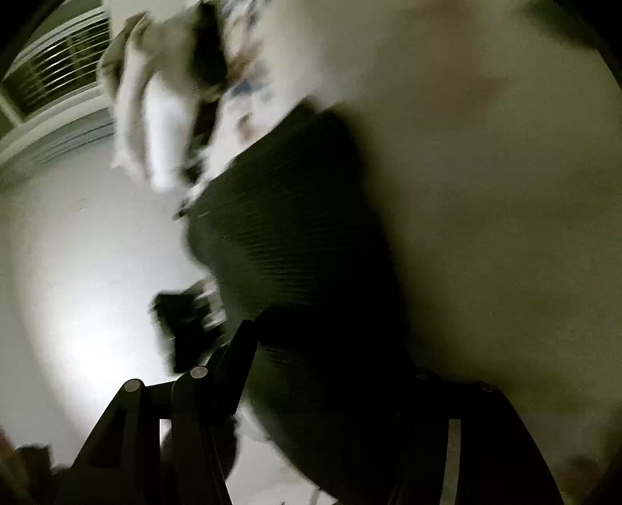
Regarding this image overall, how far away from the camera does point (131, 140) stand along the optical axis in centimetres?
25.8

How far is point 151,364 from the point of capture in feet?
5.341

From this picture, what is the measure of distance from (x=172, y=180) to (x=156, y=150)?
0.342ft

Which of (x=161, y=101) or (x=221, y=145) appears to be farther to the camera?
(x=221, y=145)

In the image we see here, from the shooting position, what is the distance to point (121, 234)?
1.560 meters

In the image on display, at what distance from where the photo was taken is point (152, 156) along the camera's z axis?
0.307 meters

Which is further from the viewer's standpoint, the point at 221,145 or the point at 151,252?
the point at 151,252

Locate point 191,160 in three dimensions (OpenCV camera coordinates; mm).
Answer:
(-208, -182, 354)

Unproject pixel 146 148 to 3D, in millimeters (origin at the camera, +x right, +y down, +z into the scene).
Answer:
(-270, -191, 293)

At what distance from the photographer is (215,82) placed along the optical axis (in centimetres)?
21.2

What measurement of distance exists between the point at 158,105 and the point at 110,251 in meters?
1.980

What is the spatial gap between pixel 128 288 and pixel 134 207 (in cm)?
69.7

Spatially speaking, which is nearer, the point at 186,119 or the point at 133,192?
the point at 186,119

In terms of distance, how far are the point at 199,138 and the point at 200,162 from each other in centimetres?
7.7

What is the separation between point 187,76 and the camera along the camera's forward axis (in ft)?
0.627

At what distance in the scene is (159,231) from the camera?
1786mm

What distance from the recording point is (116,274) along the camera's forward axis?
4.988 feet

